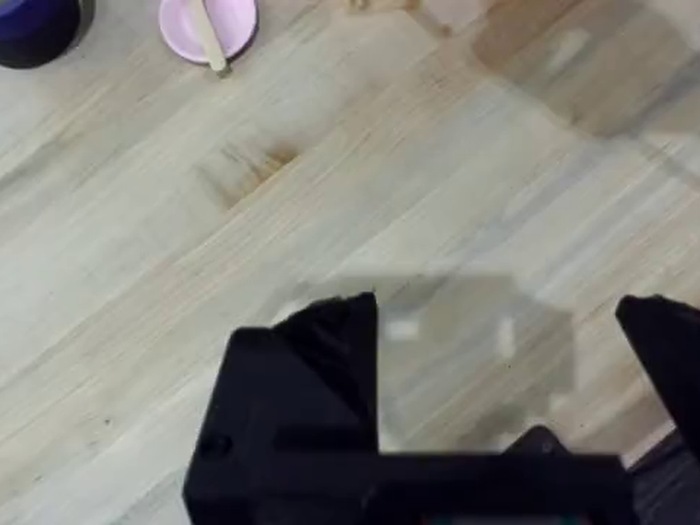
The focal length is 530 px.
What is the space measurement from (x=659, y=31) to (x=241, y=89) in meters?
0.353

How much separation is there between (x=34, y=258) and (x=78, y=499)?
7.61 inches

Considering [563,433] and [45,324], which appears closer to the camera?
[563,433]

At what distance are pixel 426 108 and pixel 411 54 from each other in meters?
0.048

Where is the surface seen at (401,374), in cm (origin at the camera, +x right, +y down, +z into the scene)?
(4.1, 8.9, 41.9)

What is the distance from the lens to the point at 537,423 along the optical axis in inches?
16.18

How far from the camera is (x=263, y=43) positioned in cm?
45.0

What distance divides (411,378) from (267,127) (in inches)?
9.28

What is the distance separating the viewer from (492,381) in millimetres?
416

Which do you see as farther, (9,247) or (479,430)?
(9,247)

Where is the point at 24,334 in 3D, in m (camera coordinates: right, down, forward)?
(-0.259, 0.058, 0.438)

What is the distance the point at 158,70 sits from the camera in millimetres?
453

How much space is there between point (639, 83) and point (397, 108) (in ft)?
0.663

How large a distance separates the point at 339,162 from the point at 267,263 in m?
0.101

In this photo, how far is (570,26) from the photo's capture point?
43.7 cm

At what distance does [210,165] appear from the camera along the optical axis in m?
0.443

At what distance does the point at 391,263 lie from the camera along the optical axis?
0.428 meters

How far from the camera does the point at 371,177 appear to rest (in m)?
0.435

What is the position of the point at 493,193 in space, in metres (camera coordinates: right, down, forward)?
(0.118, -0.057, 0.429)

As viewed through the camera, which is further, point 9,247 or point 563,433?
point 9,247

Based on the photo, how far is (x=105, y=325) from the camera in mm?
435
